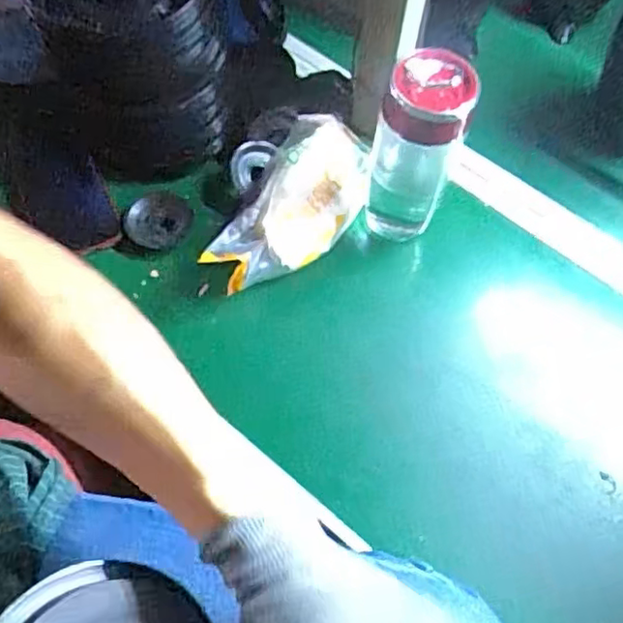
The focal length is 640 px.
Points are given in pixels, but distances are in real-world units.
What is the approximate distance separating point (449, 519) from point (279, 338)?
208mm

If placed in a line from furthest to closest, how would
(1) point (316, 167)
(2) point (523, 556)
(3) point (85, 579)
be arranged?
(1) point (316, 167), (2) point (523, 556), (3) point (85, 579)

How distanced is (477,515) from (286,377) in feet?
0.639

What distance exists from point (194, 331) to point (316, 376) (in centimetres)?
11.7

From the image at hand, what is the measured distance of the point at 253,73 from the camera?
68.2 cm

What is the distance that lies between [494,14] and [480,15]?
0.69 inches

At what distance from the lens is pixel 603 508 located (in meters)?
0.516

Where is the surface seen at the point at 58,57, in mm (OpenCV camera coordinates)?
(-243, -244, 619)

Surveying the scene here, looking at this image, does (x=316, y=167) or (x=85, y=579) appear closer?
(x=85, y=579)

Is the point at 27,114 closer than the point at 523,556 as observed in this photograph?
No

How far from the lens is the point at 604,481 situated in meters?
0.520

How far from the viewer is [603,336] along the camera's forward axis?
652 millimetres

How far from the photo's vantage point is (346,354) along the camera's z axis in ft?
1.809

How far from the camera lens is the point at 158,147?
0.607 m

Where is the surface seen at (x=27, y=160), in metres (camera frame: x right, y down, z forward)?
(-0.281, -0.150, 0.638)

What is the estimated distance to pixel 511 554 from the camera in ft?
1.741

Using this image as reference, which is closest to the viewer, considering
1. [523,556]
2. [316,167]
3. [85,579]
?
[85,579]

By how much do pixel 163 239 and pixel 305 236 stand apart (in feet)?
0.435

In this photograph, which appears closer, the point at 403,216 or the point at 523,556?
the point at 523,556

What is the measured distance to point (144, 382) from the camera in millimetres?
319

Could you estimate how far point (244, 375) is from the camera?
1.835 feet

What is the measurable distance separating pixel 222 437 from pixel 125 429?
54mm

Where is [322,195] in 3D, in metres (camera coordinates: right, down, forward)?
(0.010, -0.105, 0.586)
